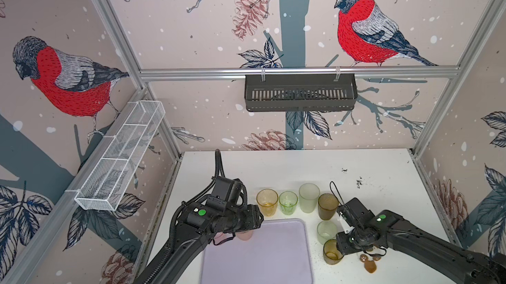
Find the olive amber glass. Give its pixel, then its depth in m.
(331, 255), 0.898 m
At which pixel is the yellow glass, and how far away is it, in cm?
(266, 198), 98.0 cm
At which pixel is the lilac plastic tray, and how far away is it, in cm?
(277, 258), 89.1 cm
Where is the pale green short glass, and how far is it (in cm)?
(326, 230), 93.6 cm
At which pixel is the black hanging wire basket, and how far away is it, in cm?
(264, 92), 95.2 cm
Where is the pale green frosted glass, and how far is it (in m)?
(309, 192), 0.949 m
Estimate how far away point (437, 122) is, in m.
1.104
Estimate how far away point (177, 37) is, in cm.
87.6
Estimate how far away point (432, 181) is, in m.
1.158
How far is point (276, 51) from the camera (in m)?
0.917
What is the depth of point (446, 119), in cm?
107.5
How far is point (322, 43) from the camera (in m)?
0.894
